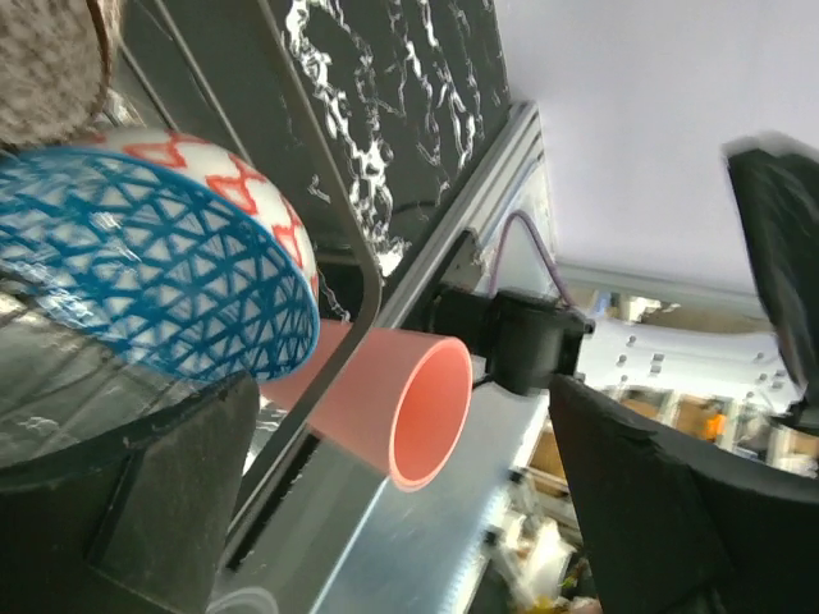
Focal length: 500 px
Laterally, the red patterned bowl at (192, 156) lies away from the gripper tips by 65 millimetres to the left.
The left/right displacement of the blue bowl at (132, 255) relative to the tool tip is 98 millimetres to the left.
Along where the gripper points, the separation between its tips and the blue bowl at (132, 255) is 47 millimetres.
